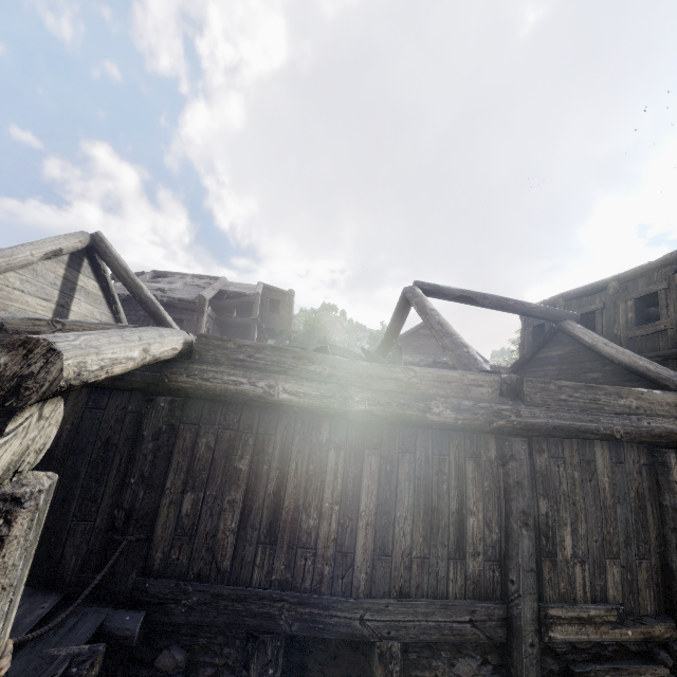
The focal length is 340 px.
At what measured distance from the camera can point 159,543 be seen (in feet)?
12.9

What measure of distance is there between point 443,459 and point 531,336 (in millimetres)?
12772

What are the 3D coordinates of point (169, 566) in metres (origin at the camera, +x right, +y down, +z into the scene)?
(-1.95, 2.63, 3.90)

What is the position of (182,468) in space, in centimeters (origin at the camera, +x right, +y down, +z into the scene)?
(-190, 158, 412)

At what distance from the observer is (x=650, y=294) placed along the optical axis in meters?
10.3

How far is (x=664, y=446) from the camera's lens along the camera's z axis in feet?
16.6

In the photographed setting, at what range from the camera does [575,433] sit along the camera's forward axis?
4.86 meters

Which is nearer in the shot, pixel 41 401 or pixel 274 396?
pixel 41 401

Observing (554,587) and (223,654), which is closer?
(223,654)

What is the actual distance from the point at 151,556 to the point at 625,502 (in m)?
6.28

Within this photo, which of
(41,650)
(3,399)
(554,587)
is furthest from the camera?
(554,587)

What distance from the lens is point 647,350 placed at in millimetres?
10164

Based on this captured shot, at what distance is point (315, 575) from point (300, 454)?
1.41 metres

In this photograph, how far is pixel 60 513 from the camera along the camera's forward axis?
12.6ft

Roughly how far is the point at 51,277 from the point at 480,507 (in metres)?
10.3

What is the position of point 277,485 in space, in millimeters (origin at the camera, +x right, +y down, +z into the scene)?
(-766, 1845, 4262)

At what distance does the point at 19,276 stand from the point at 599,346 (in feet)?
45.0

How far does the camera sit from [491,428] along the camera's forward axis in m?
4.73

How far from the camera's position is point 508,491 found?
4.55 m

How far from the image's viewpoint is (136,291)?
32.2ft

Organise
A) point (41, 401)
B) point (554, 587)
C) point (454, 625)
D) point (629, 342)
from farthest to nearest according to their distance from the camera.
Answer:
point (629, 342) → point (554, 587) → point (454, 625) → point (41, 401)

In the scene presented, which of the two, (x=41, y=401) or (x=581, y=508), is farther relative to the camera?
(x=581, y=508)

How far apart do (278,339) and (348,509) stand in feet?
63.8
